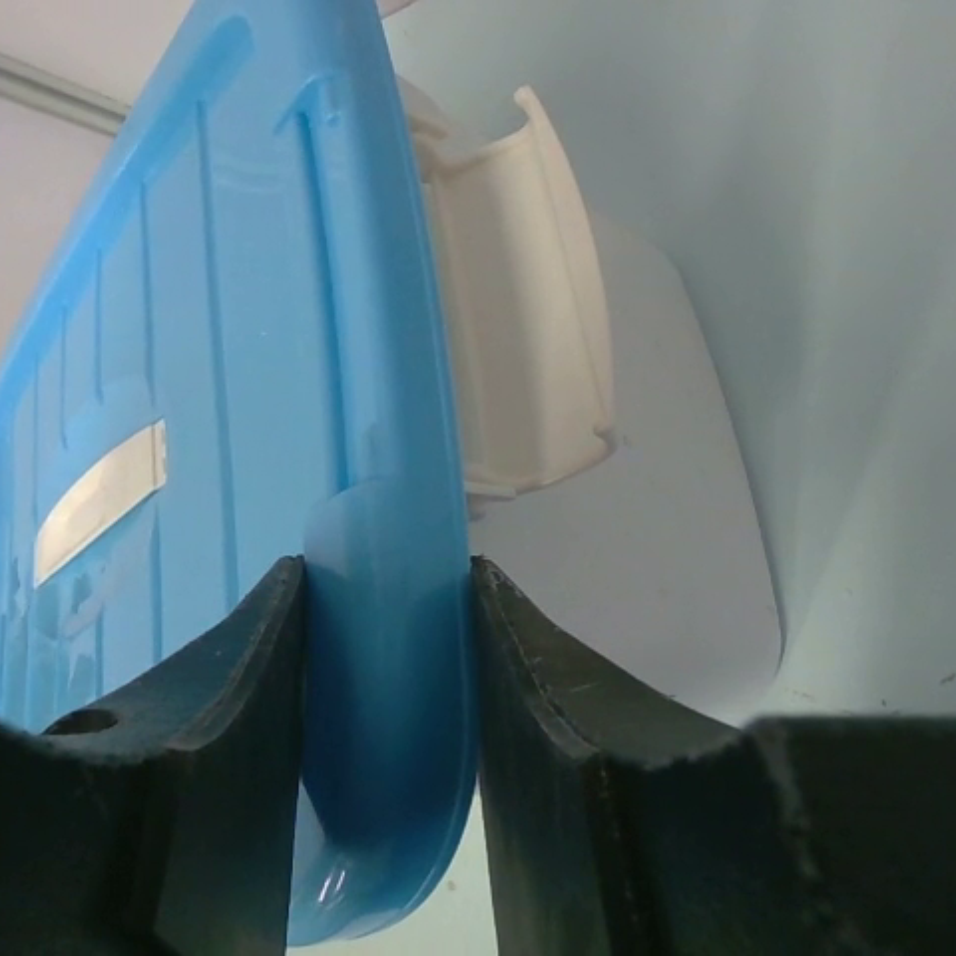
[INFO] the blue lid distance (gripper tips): 7.5 cm
